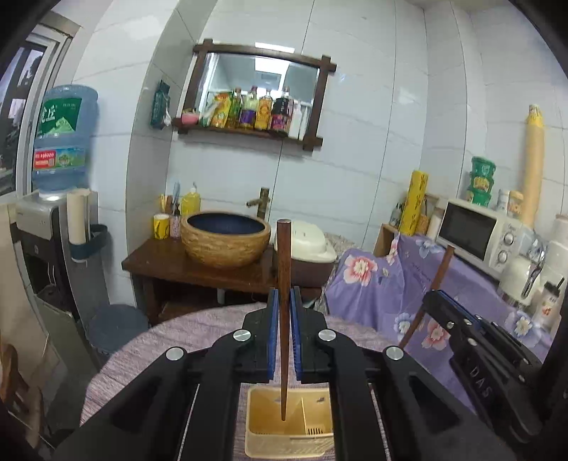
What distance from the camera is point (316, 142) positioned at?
3.358 ft

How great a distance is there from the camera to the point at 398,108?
3.402 feet

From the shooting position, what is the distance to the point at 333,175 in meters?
1.144

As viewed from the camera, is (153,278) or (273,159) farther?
(273,159)

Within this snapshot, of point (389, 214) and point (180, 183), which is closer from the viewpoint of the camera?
point (180, 183)

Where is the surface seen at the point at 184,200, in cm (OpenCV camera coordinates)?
(-50.5, -18.9, 101.4)

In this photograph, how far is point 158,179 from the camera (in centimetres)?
93.2

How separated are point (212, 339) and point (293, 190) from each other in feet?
2.872

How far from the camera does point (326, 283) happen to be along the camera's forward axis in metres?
0.835

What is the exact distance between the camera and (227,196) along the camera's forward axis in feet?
3.650

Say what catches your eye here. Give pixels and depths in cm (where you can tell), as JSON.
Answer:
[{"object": "basin", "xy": [225, 238], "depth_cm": 73.3}, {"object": "purple-grey tablecloth", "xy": [199, 333], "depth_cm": 46.8}, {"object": "holder", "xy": [263, 440]}]

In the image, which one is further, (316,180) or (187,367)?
(316,180)

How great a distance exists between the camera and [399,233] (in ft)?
3.569

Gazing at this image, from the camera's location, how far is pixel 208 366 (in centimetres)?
6.4

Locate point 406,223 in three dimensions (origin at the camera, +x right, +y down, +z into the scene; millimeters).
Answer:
(671, -80, 1061)

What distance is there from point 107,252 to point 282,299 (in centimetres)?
96.6

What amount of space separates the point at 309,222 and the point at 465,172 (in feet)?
3.091

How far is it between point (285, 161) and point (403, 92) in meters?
0.920
